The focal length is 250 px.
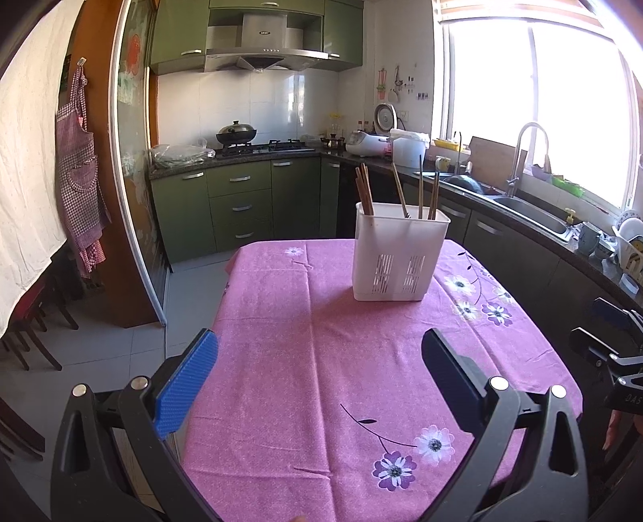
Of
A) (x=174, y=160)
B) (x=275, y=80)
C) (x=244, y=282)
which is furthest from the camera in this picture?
(x=275, y=80)

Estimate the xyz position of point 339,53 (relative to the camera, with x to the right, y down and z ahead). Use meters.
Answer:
(0.170, -1.752, 1.511)

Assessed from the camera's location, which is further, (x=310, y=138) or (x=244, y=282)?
(x=310, y=138)

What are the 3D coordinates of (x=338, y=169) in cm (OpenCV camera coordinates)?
(13.6, -63.8, 160.6)

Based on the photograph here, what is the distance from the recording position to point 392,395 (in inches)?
10.37

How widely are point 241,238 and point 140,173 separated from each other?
0.92 m

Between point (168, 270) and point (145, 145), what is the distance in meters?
0.97

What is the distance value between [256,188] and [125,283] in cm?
110.0

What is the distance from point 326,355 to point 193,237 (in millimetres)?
1657

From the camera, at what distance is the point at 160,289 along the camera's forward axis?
1.34 m

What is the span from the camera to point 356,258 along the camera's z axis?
1.269 feet

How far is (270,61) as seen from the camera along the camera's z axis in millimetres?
1441

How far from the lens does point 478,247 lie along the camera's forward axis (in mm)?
811

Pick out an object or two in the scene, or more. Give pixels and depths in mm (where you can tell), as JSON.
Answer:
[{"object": "wok", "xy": [236, 135], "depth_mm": 1558}, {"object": "white slotted utensil holder", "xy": [400, 253], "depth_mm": 363}, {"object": "pink flowered tablecloth", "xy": [321, 361], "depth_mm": 311}, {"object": "sliding glass door", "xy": [132, 181]}]

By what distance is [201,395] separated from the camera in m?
0.25

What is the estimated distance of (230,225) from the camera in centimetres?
174.2

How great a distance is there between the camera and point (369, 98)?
5.785 feet

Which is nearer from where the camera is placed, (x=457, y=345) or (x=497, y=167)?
(x=457, y=345)
